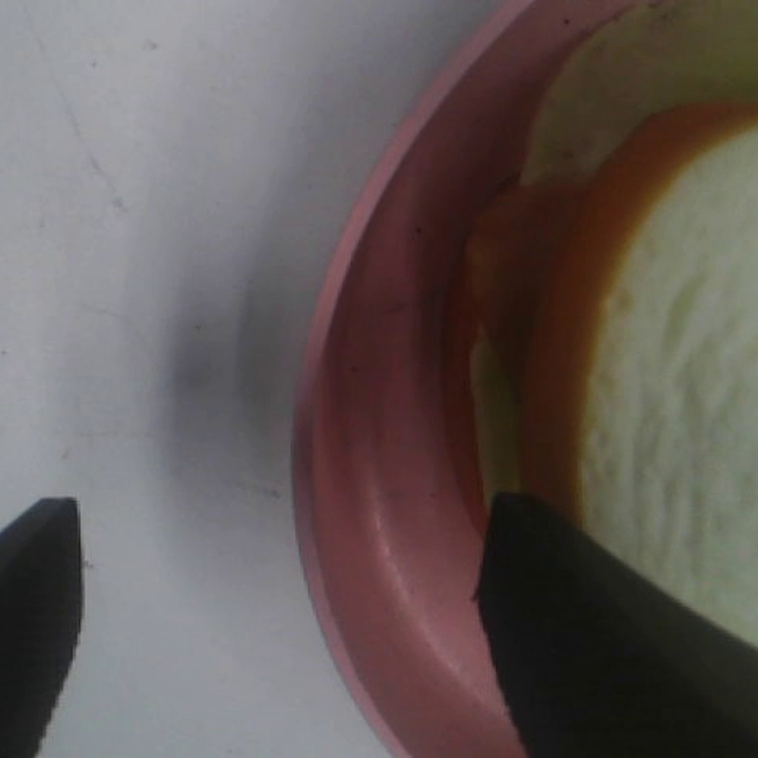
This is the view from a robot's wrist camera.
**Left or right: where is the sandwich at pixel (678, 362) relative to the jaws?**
Right

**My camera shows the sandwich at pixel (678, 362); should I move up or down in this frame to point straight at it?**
Up

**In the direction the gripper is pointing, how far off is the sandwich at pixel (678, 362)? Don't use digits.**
One centimetre

